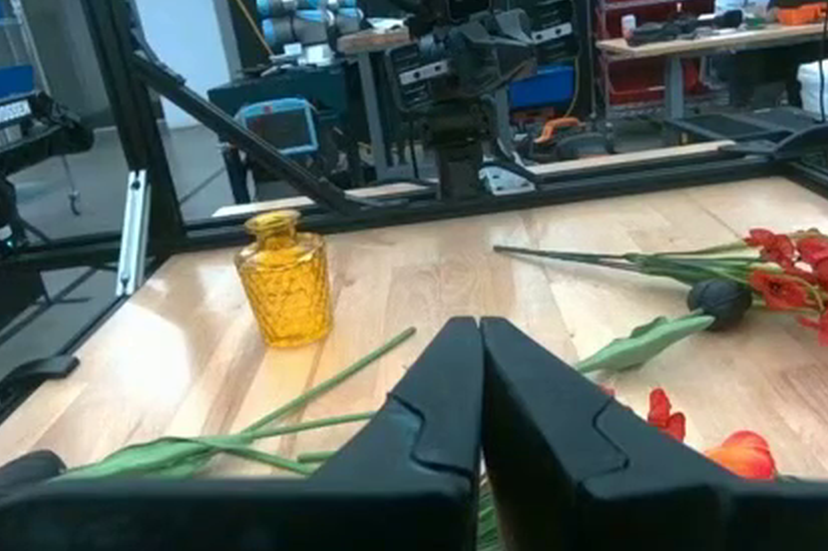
Suppose the orange bloom at (734, 449) and the green stem at (379, 353) swapped spots. In the image, which side of the green stem at (379, 353) would the orange bloom at (734, 449) then be on: left or right? Left.
Dragging the mouse pointer from the yellow vase at (281, 263) to the orange bloom at (734, 449) in this image, which way would it move, right or left? Right.
Scanning sideways across the image, starting from which edge, right or left, would the yellow vase at (281, 263) turn up later? Right.
